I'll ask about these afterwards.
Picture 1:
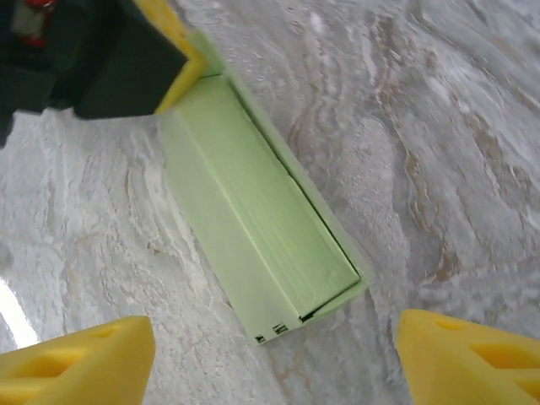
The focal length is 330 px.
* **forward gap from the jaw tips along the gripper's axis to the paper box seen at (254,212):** 7 cm.
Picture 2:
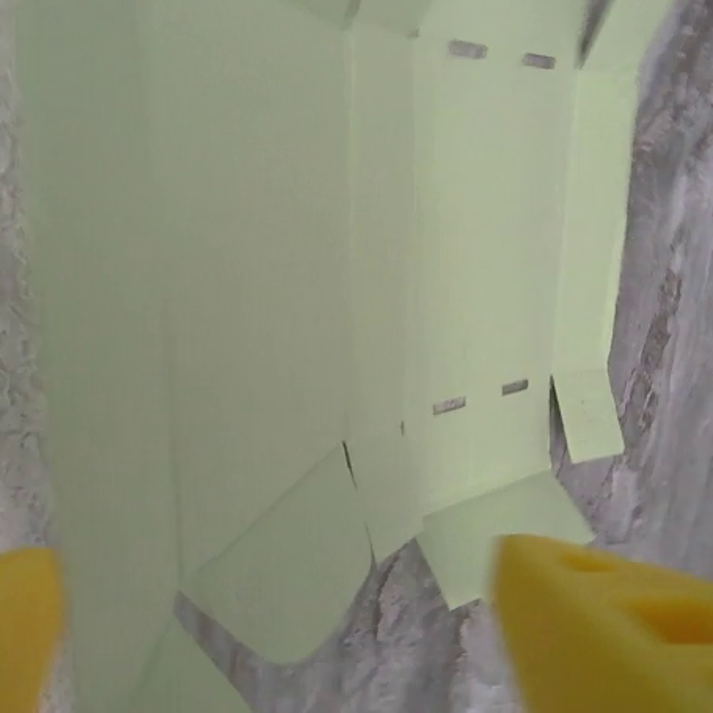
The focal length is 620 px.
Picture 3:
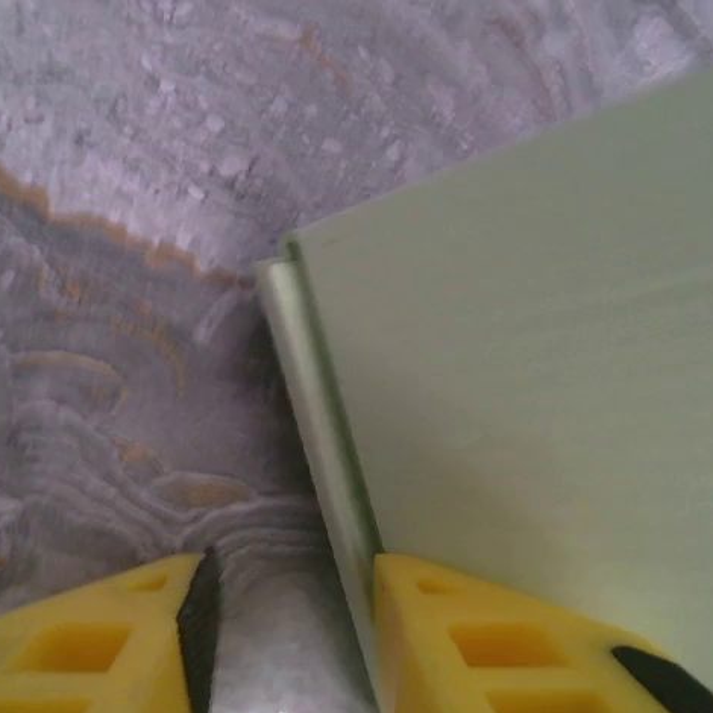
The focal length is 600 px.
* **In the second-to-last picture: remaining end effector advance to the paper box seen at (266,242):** 13 cm.
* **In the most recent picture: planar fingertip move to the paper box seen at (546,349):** Right by 3 cm / up by 4 cm.
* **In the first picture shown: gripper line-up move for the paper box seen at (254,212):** Left by 1 cm / up by 0 cm.
